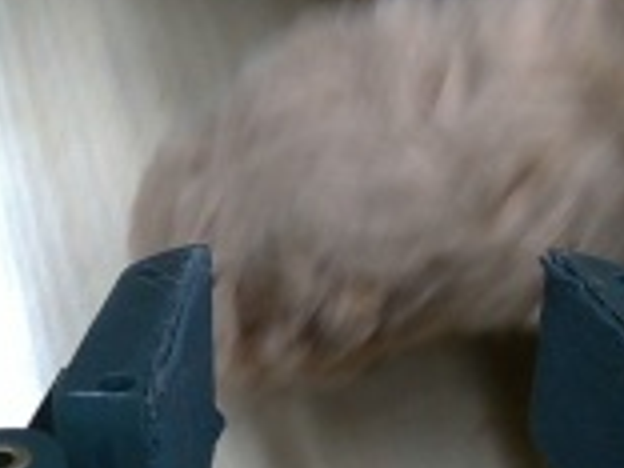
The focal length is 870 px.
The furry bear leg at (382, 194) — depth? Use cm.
13.2 centimeters
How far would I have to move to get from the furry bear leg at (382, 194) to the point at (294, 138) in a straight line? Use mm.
17 millimeters
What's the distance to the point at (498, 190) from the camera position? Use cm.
13.5 centimeters
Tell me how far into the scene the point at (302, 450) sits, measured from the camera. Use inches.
6.5 inches
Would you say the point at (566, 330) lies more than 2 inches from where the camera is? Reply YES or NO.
YES
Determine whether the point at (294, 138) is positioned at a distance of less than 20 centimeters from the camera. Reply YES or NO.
YES
